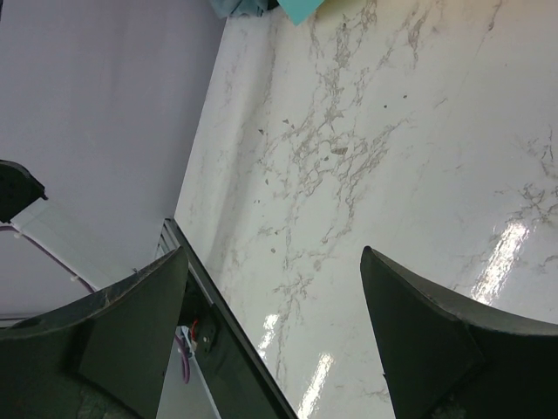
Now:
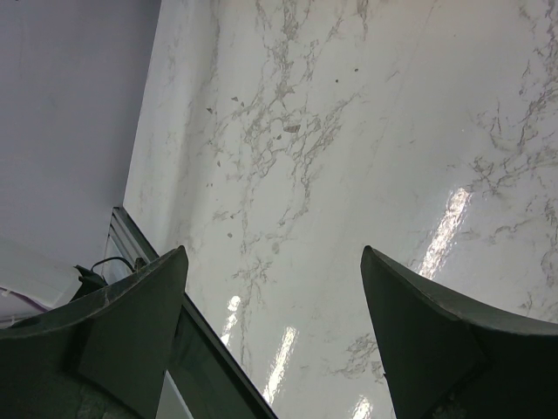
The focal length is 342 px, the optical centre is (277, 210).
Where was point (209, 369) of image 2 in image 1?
[244, 381]
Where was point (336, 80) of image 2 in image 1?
[385, 106]
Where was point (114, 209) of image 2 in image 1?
[166, 220]
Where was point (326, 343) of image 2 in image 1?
[363, 363]
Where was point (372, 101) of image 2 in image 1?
[420, 127]
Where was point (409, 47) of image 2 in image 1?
[459, 76]
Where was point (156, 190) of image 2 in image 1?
[206, 204]
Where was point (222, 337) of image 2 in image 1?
[259, 350]
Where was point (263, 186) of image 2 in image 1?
[308, 204]
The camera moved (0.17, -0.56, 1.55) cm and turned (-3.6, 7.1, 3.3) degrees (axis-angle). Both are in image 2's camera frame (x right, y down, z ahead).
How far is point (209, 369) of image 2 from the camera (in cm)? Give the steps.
Same point in image 1: (244, 381)
Lens distortion: small
With the camera's turn undone = (244, 381) rotated by (3.6, -7.1, -3.3) degrees = (211, 360)
Parallax in y = 360 − 369 = -9 px, too small to triangulate
Estimated depth ≈ 48.1 cm
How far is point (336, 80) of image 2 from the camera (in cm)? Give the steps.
Same point in image 1: (385, 106)
Lens distortion: small
With the camera's turn undone = (385, 106) rotated by (3.6, -7.1, -3.3) degrees = (335, 81)
Parallax in x = 335 − 336 = -1 px, too small to triangulate
Estimated depth ≈ 33.3 cm
